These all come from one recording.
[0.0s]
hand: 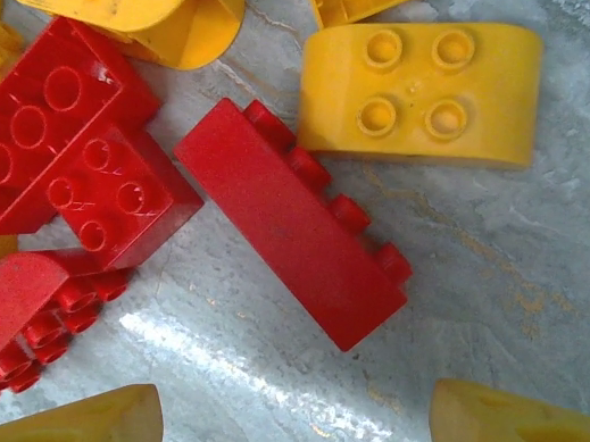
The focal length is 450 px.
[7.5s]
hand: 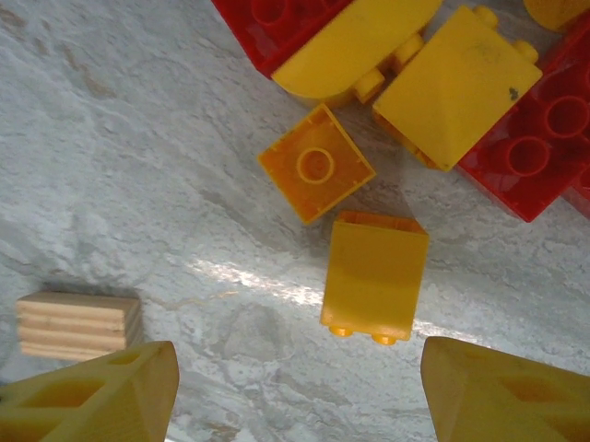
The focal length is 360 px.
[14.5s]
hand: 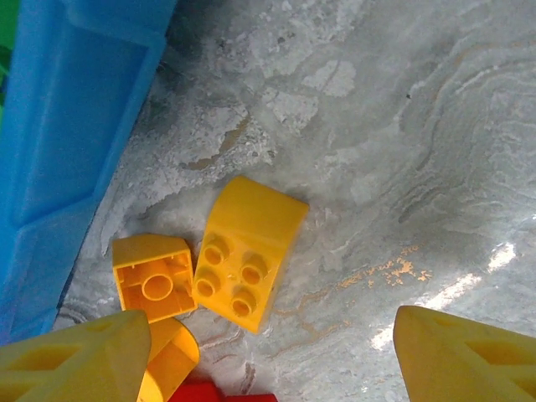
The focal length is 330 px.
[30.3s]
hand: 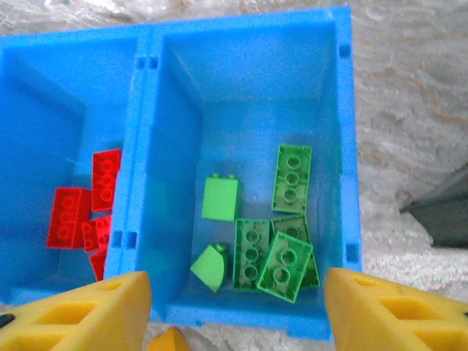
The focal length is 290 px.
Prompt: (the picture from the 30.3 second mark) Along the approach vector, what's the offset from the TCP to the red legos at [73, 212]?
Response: 19.1 centimetres

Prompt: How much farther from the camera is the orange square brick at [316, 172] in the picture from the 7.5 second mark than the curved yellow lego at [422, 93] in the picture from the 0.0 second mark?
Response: 2.8 centimetres

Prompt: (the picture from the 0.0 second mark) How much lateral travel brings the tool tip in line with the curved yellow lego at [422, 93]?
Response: right: 3.0 centimetres

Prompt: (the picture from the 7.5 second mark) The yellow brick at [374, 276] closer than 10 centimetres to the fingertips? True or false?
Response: true

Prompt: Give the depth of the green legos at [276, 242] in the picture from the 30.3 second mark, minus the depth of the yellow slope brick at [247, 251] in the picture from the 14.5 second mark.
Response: 11.8 centimetres

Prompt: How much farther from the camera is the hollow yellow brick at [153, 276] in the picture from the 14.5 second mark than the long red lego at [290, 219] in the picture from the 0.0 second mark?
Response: 4.5 centimetres

